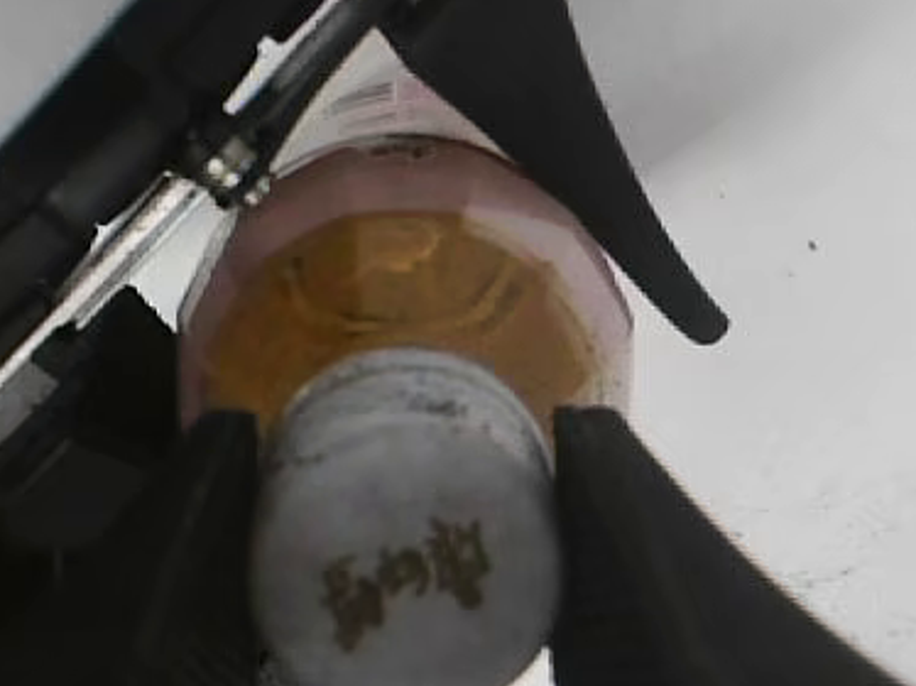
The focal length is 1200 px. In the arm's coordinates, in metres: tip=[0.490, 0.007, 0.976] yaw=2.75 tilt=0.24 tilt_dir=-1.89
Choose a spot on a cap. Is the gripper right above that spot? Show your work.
Cap: at (410, 562)
Where the gripper would land: (410, 503)
Error right in the picture ~ -0.001 m
Error up in the picture ~ 0.002 m
Picture right, in the arm's axes = (cos(yaw), sin(yaw)) = (cos(2.75), sin(2.75)) = (-0.924, 0.382)
Picture up, in the arm's axes = (-sin(yaw), cos(yaw)) = (-0.382, -0.924)
Move = error right * picture right + error up * picture up = -0.001 * (-0.924, 0.382) + 0.002 * (-0.382, -0.924) = (0.000, -0.002) m
Target = tip + move = (0.490, 0.007) + (0.000, -0.002) = (0.490, 0.005) m
Length of the move = sqrt(0.000**2 + (-0.002)**2) = 0.002 m
Lined up (within 0.02 m)? 0.002 < 0.02, so yes
